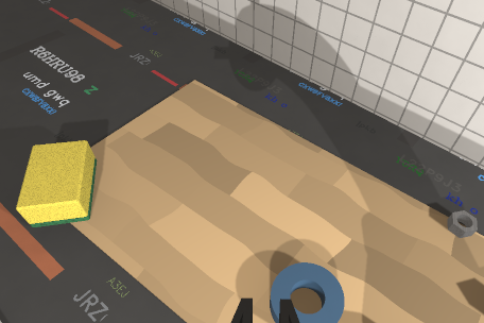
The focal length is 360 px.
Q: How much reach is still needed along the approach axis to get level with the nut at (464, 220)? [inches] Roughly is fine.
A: The axial distance from the jaws to the nut at (464, 220) is 10 inches.
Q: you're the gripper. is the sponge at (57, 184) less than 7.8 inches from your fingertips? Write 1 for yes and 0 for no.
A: 0
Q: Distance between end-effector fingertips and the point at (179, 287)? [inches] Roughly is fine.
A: Straight-line range from the fingertips to the point at (179, 287): 10 inches.
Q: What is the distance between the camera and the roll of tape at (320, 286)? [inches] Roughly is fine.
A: From the lens, the roll of tape is about 13 inches away.
